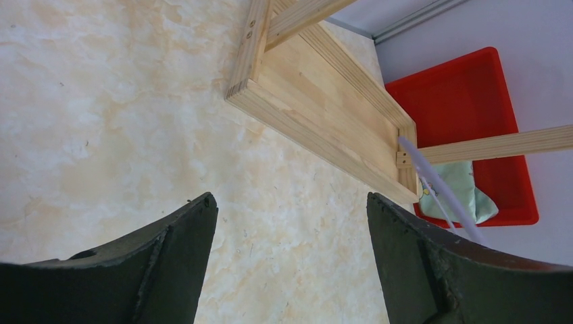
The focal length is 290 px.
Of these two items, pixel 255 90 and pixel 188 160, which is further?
pixel 255 90

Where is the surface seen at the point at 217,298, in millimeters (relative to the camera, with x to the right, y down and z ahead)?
(-91, 167, 355)

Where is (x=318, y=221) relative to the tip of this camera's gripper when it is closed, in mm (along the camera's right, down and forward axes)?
(48, 87, 372)

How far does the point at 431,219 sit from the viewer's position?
83.8cm

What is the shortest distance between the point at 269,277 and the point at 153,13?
384 mm

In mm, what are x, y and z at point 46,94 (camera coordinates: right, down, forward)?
(-229, -64, 270)

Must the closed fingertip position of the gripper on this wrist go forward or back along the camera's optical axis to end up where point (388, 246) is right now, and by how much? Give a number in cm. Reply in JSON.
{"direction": "back", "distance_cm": 3.6}

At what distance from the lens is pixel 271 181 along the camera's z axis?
45.6 centimetres

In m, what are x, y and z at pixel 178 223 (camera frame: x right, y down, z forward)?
(-0.039, 0.021, 0.101)

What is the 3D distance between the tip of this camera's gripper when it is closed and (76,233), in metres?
0.236

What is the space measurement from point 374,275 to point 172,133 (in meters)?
0.502

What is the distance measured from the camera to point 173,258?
0.094m

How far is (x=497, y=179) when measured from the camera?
2.433ft

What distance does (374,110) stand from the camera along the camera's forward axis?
0.756m

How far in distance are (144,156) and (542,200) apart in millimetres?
886

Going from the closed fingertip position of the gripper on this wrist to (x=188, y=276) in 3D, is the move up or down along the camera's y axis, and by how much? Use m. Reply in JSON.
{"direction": "down", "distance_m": 0.023}

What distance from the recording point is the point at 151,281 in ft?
0.262

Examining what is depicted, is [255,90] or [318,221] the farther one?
[318,221]

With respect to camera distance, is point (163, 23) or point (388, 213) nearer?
point (388, 213)

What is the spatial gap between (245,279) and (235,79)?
278mm

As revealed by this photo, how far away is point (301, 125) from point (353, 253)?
292 millimetres

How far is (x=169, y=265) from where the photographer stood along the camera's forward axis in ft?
0.301

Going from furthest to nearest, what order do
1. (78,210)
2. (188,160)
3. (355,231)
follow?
(355,231)
(188,160)
(78,210)

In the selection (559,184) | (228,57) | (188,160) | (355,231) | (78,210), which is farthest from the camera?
(559,184)

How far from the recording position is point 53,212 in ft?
0.845

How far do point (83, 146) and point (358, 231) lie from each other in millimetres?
500

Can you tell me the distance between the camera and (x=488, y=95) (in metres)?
0.732
